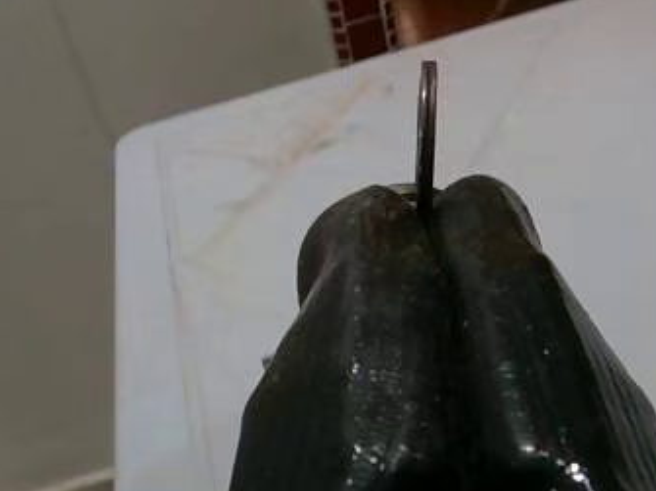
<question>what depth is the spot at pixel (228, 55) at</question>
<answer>About 911 mm</answer>
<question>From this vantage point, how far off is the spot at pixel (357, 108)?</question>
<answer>About 484 mm</answer>
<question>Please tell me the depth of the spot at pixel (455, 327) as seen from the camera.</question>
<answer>About 70 mm</answer>
